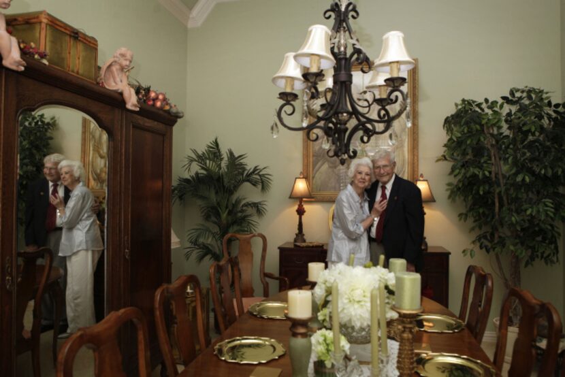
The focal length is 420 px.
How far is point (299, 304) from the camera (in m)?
1.163
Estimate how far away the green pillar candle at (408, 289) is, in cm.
110.9
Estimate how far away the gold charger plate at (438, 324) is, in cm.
219.1
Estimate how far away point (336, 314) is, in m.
1.121
